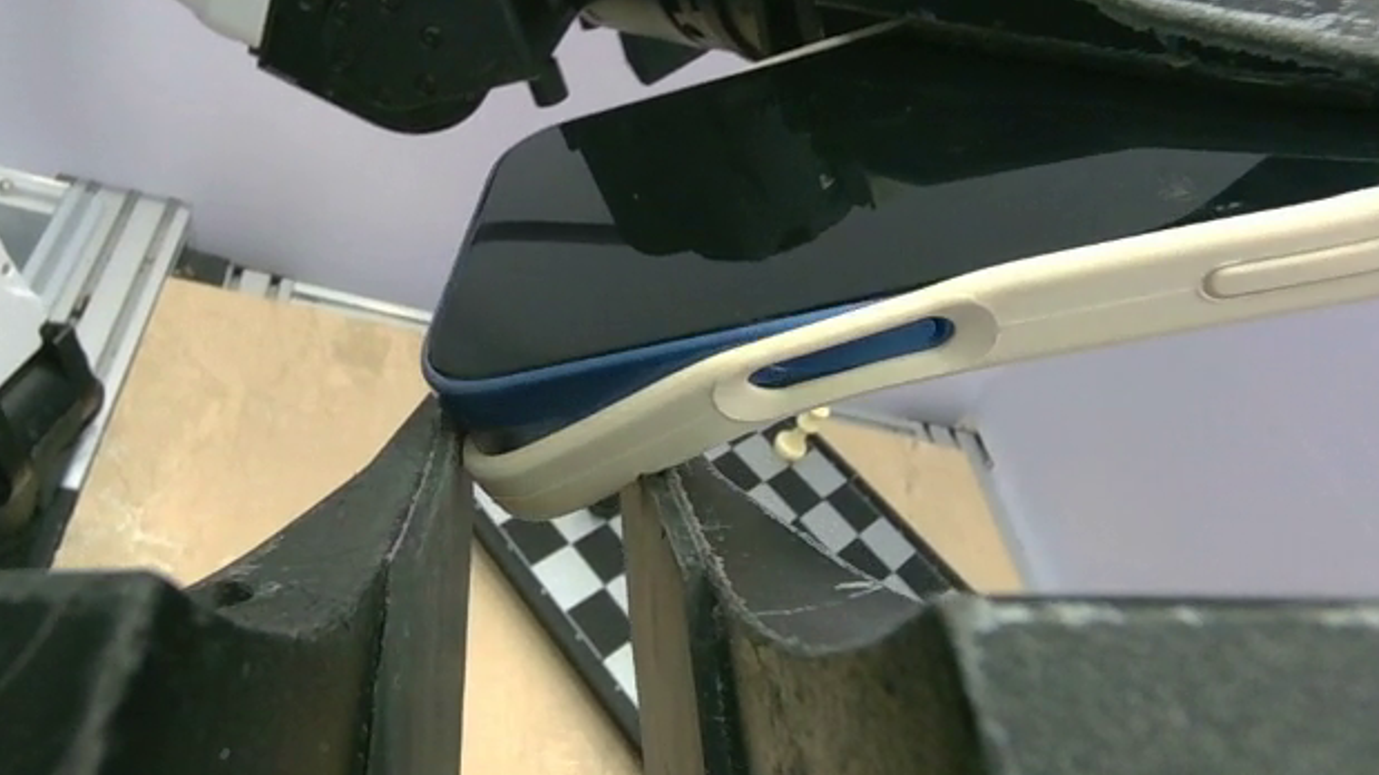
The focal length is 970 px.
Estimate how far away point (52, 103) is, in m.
0.694
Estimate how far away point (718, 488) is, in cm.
10.3
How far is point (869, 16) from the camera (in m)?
0.140
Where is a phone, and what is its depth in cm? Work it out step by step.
Location: (901, 210)
Endpoints: (426, 347), (1347, 109)
Size in pixels = √((1347 − 426)² + (347 − 109)²) = 951 px
Real size ≈ 10.1 cm
Distance = focal length × real size / size in pixels = 970 × 10.1 / 951 = 10.3 cm
